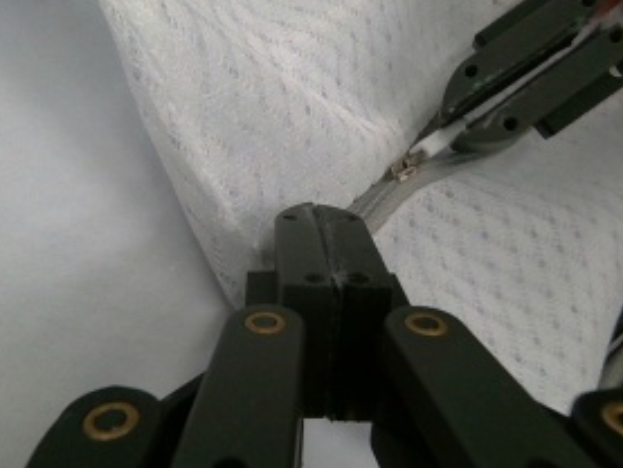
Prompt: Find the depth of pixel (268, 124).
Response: 112 mm

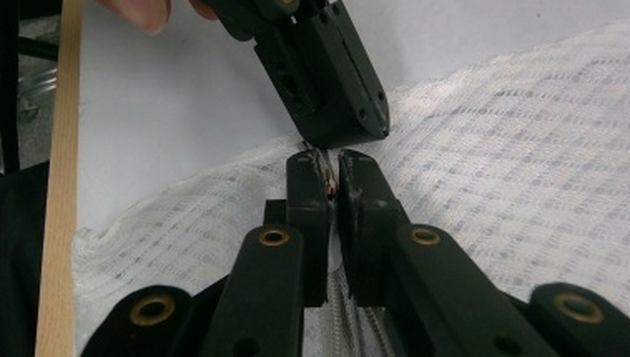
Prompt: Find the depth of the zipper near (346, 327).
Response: 85 mm

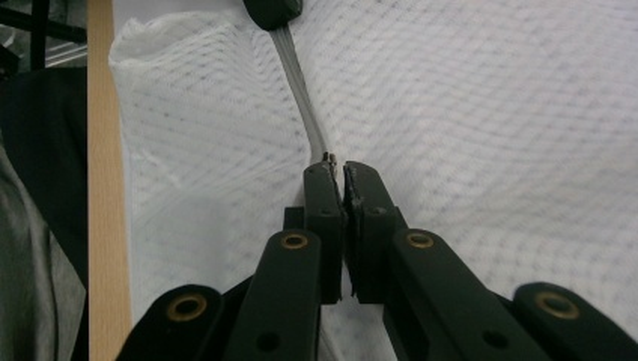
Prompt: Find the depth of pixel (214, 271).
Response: 111 mm

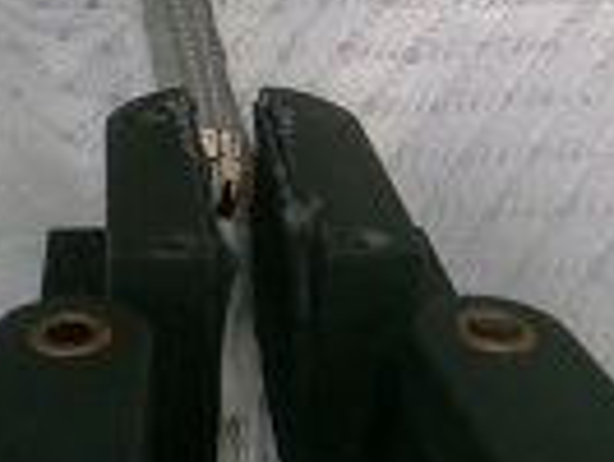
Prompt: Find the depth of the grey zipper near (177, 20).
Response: 121 mm

